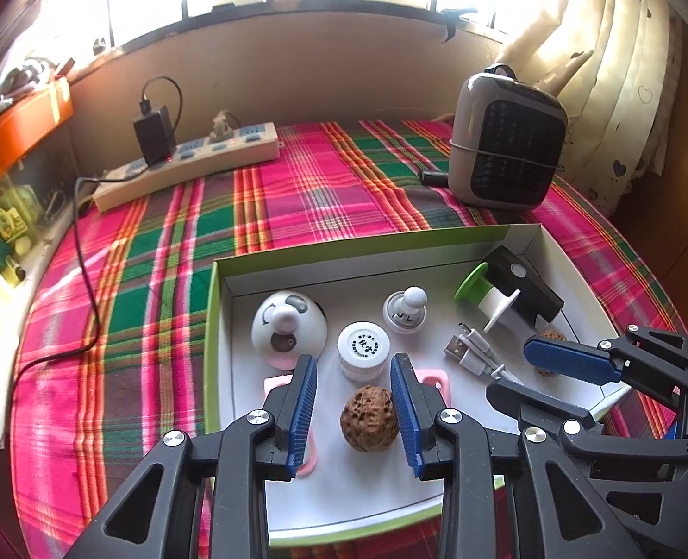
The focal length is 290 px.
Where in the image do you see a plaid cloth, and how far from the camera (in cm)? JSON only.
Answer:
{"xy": [306, 197], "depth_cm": 25.2}

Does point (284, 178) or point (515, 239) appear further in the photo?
point (284, 178)

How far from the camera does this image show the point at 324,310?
0.17 metres

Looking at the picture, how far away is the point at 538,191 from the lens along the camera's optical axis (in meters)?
0.22

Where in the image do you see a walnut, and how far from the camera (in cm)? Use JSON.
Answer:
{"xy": [367, 417], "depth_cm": 10.6}

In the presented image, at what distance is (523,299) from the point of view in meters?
0.16

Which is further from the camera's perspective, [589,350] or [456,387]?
[456,387]

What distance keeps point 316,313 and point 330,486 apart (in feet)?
0.29

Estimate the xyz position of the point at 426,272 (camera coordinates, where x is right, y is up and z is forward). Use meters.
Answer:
(0.057, 0.005, 0.192)

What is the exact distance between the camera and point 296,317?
14.0 centimetres

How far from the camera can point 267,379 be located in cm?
13.3

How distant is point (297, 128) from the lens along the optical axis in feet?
1.25

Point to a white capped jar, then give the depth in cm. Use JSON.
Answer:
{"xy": [363, 350], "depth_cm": 13.5}

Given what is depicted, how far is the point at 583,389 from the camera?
0.430 ft

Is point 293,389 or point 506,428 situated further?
point 506,428

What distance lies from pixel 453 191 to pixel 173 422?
284 millimetres

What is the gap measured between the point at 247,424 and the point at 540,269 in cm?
22.9

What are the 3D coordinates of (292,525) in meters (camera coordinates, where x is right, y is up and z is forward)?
(-0.025, -0.112, 0.093)

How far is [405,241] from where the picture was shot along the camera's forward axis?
6.75 inches

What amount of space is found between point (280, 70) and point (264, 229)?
32.2 centimetres
